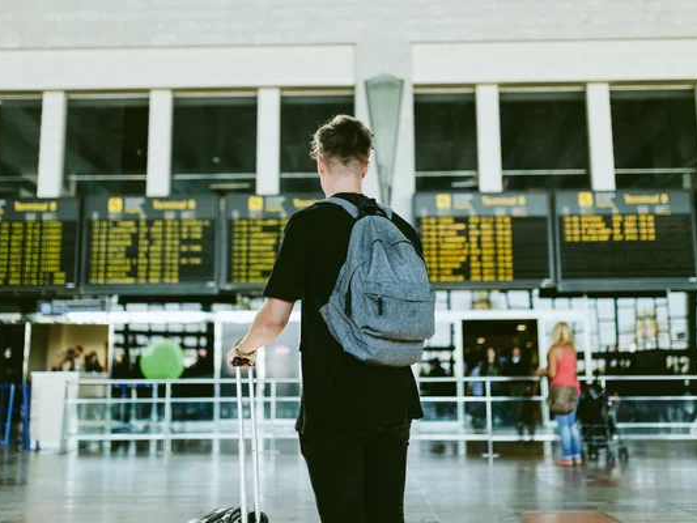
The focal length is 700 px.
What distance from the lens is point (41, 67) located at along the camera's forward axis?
438 inches

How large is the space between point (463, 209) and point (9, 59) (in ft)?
25.0

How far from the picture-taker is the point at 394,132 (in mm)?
9632

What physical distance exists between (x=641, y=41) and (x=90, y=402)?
32.2 ft

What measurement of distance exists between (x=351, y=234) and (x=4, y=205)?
9253mm

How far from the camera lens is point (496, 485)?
6.09 m

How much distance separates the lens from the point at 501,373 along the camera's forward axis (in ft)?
36.5

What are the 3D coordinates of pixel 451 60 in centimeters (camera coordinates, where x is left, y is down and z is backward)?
(-162, -314, -1097)

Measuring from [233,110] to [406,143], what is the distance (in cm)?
288

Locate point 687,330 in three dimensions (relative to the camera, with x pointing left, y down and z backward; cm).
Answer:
(-546, 111, -1132)

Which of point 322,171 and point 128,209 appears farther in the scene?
point 128,209

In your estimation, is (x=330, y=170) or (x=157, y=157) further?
(x=157, y=157)

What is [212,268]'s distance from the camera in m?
9.50

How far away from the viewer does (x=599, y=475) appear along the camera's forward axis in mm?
6830

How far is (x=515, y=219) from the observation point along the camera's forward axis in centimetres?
949

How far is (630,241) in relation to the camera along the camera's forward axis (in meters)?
9.37

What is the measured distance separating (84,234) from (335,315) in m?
8.65

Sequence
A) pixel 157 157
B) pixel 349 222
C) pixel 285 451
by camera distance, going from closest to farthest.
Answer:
pixel 349 222
pixel 285 451
pixel 157 157

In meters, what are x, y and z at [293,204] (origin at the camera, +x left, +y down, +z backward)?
(0.76, -0.79, -9.65)

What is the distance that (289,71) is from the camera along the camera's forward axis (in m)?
11.0

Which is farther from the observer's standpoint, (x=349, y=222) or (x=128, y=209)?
(x=128, y=209)

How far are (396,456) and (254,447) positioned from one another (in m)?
0.78

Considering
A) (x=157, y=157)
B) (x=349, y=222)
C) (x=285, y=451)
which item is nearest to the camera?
(x=349, y=222)
